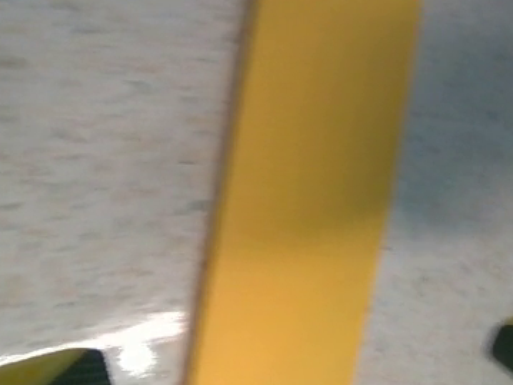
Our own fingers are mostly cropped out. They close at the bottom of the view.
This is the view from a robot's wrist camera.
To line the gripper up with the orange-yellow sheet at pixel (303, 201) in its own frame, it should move 1.1cm to the left and 4.0cm down.
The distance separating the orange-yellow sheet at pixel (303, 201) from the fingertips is 13.4cm.
